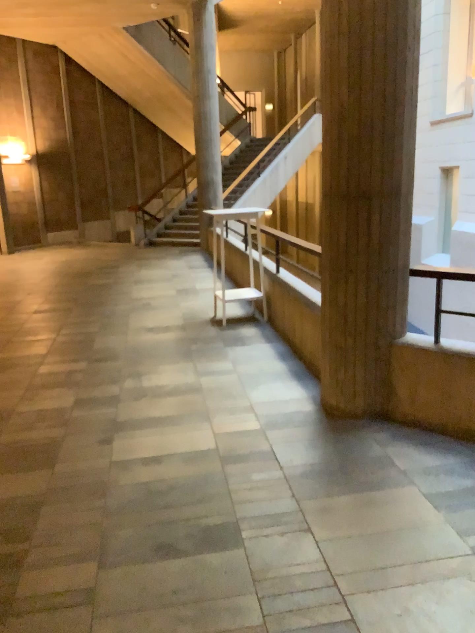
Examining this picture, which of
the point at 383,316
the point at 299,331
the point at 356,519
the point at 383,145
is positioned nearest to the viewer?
the point at 356,519

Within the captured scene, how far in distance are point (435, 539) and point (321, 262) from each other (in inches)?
67.1

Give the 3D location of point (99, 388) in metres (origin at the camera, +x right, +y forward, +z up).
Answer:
(-1.04, 4.01, -0.59)

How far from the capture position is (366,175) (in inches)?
117

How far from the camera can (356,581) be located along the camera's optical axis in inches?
79.7

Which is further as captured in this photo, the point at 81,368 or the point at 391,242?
the point at 81,368

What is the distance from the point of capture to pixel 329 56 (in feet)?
9.71

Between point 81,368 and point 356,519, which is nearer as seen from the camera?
point 356,519

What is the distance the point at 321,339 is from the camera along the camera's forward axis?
349cm

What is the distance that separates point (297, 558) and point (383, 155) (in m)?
2.12

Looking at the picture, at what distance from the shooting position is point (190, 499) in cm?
258

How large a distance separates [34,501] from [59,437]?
0.68 m

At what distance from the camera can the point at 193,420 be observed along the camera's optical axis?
11.3ft

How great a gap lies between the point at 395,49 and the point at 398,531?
2.40 meters

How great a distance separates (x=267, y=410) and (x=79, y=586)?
175 cm

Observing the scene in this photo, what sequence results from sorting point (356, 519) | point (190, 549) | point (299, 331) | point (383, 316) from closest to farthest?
1. point (190, 549)
2. point (356, 519)
3. point (383, 316)
4. point (299, 331)

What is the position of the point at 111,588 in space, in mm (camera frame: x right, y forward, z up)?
(-477, 2025, -1063)

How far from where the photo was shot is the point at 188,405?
366cm

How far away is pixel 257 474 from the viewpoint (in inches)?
109

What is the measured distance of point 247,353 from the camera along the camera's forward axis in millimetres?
4691

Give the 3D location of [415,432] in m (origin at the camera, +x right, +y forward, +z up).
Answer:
(1.07, 3.16, -0.73)

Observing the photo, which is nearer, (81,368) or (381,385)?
(381,385)

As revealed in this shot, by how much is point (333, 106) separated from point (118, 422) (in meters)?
2.33
